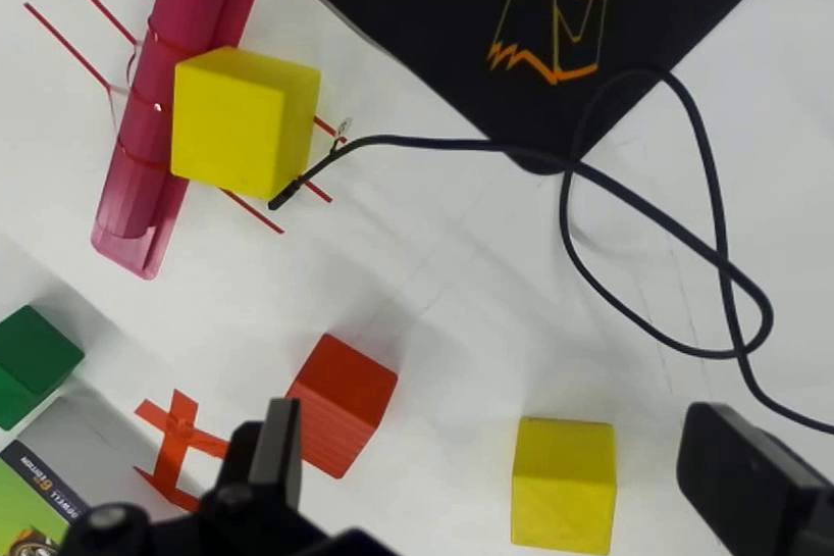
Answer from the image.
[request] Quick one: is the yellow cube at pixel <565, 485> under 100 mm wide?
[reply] Yes.
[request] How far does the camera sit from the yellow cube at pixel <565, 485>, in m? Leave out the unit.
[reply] 0.367
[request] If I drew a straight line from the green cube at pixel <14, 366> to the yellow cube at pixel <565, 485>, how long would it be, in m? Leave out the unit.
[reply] 0.349
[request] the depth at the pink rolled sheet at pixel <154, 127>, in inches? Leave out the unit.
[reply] 14.5
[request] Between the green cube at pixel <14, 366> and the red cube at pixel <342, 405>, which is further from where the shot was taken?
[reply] green cube
